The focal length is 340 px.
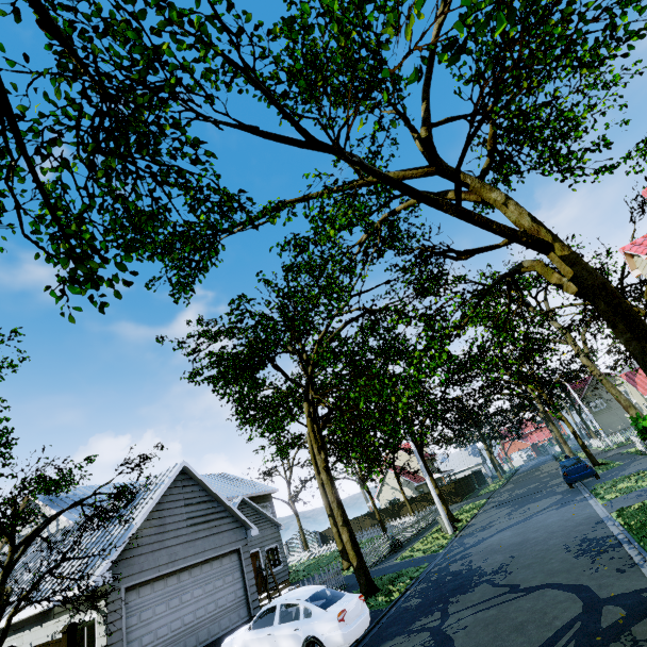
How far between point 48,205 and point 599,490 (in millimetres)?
22345

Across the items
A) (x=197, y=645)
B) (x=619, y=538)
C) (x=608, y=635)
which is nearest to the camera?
(x=608, y=635)

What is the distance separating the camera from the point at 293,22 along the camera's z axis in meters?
3.91

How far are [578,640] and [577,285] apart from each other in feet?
20.0

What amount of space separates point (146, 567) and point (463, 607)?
32.3 ft

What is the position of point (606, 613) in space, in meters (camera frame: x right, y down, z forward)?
(4.99, 5.14, 5.95)

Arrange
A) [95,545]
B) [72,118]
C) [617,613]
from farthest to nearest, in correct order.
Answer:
[95,545] > [617,613] > [72,118]

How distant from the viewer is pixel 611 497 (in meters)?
13.9

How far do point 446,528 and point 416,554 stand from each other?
12.7 ft

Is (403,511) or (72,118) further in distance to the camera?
(403,511)

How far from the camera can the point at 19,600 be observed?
26.9ft

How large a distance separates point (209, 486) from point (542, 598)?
39.3 ft

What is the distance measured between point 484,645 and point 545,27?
10836mm

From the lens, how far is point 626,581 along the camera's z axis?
6.83 meters

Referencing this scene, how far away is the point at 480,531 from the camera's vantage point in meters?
17.7

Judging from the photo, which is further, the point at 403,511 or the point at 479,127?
the point at 403,511

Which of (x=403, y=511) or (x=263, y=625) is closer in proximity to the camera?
(x=263, y=625)

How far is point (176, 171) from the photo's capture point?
5.31m

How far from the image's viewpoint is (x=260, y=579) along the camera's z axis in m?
20.1

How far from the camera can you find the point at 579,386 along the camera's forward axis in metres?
58.3

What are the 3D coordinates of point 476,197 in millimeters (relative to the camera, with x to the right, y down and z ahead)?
(3880, -3196, 8767)

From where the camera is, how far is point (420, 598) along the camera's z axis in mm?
10512

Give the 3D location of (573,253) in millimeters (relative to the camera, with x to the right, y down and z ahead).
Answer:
(5037, -1397, 6949)
